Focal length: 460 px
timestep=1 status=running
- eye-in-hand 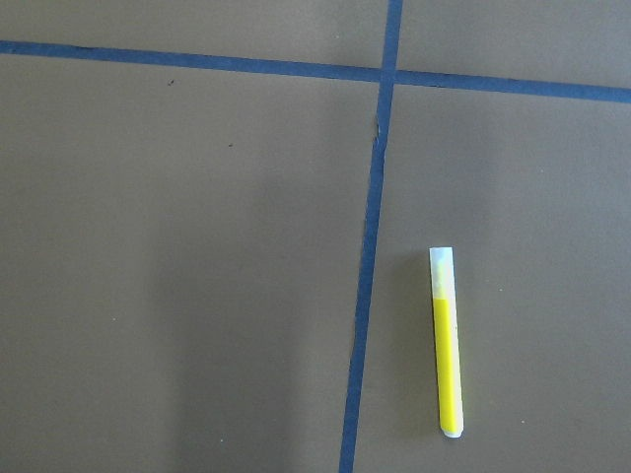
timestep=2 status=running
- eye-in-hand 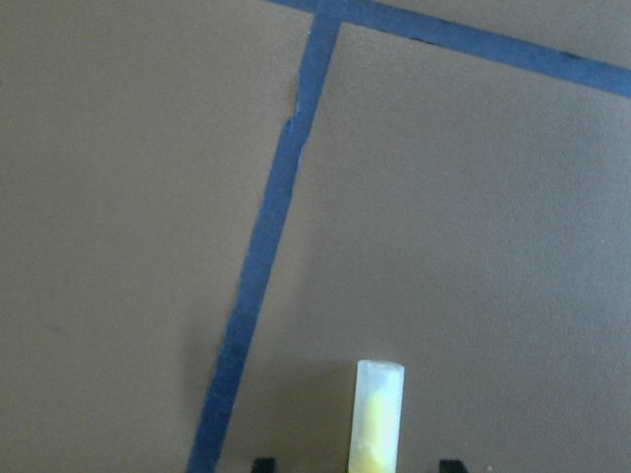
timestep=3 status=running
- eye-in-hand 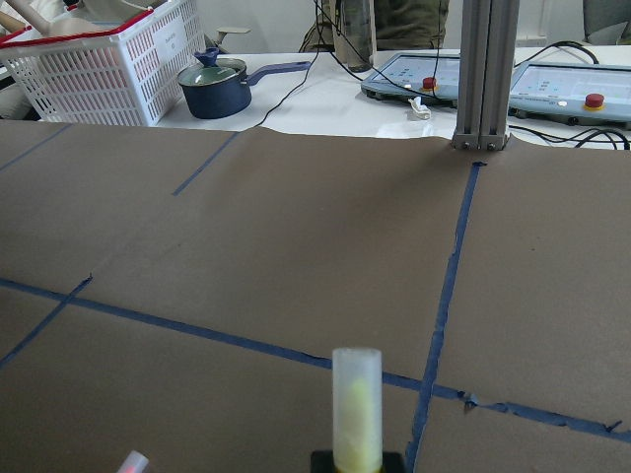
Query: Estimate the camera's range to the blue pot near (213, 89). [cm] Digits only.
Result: 105.6
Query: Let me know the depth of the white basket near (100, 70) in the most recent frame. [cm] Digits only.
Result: 98.9
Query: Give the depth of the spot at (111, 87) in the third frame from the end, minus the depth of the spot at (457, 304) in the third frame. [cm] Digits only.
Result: -8.3
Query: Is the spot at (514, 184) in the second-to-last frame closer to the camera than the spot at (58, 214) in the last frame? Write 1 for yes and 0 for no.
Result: 1
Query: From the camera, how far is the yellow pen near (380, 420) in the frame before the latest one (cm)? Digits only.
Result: 15.4
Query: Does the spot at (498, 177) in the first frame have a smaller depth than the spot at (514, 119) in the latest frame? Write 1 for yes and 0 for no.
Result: 1
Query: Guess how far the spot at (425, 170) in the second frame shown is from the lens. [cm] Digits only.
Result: 16.5
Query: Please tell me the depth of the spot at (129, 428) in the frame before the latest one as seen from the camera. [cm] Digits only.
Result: 15.9
